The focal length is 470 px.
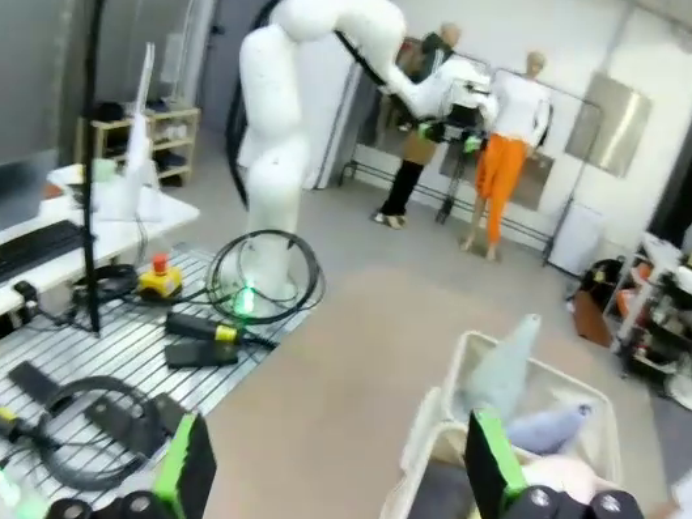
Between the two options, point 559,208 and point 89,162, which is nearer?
point 89,162

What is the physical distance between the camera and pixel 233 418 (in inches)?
24.93

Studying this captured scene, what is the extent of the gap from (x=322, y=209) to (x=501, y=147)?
5.149ft

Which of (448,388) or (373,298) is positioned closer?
(448,388)

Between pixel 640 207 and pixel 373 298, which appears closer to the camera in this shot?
pixel 373 298

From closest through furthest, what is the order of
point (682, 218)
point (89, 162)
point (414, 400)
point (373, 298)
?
point (89, 162) → point (414, 400) → point (373, 298) → point (682, 218)

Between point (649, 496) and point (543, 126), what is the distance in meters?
2.863

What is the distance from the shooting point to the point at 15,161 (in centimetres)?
91.2

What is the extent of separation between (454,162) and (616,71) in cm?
184.0

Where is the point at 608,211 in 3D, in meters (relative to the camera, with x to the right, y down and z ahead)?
(2.484, -0.482, 4.000)

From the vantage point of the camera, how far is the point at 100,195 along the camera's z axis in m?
1.261

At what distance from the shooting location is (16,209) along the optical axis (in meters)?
1.009

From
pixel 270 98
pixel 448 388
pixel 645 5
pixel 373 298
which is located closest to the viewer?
pixel 448 388

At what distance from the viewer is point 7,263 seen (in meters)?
0.875

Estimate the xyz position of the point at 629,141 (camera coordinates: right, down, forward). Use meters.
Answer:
(2.602, -1.111, 3.728)

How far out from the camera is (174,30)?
3.382m

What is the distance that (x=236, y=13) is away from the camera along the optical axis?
4.361 m

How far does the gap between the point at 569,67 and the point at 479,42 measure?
85.7cm

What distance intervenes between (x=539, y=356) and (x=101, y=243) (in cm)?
108.1

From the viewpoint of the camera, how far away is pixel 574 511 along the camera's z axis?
8.4 cm

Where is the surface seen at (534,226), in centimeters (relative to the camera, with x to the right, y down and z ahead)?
(181.3, -32.8, 432.1)

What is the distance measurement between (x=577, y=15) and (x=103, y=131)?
3.968 m

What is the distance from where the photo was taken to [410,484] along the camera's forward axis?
0.443 m
